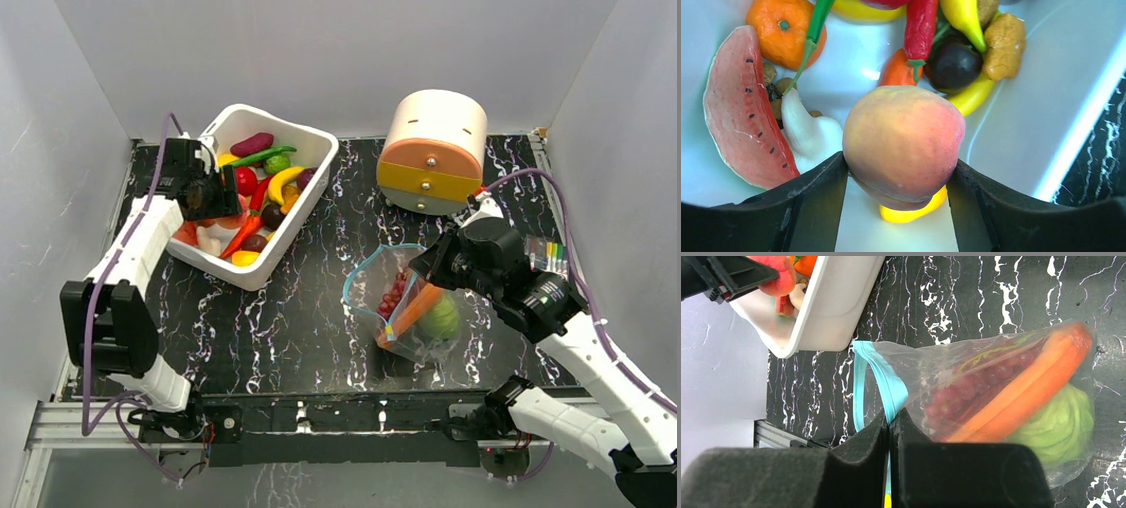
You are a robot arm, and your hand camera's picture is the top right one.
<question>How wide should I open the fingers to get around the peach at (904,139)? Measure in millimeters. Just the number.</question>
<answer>60</answer>
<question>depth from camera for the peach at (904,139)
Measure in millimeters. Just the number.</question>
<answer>105</answer>
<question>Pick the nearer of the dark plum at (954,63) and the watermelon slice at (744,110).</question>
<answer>watermelon slice</answer>
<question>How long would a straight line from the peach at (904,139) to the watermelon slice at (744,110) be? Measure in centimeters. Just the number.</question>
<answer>16.6</answer>
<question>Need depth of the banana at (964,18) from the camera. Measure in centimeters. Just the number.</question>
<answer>21.9</answer>
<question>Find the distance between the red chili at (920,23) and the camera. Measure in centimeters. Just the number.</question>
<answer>21.1</answer>
